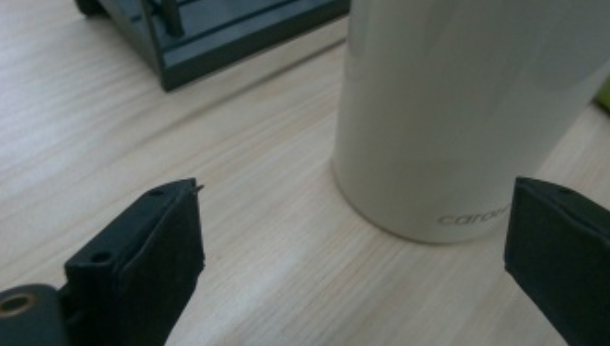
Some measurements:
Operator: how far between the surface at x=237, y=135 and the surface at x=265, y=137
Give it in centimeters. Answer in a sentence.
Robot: Measured point to point, the surface at x=237, y=135 and the surface at x=265, y=137 are 1.3 centimeters apart.
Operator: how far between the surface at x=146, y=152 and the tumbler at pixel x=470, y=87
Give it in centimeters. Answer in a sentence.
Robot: Measured point to point, the surface at x=146, y=152 and the tumbler at pixel x=470, y=87 are 13.4 centimeters apart.
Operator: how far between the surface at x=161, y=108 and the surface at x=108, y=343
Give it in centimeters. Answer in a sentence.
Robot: Measured point to point, the surface at x=161, y=108 and the surface at x=108, y=343 are 14.4 centimeters apart.
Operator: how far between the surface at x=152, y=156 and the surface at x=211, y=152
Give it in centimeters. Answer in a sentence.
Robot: Measured point to point, the surface at x=152, y=156 and the surface at x=211, y=152 are 2.5 centimeters apart.
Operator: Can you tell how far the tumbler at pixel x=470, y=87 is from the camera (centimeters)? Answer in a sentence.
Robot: The tumbler at pixel x=470, y=87 is at a depth of 10.0 centimeters.
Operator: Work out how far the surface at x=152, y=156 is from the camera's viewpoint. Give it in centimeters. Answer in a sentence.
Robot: The surface at x=152, y=156 sits 17.5 centimeters from the camera.
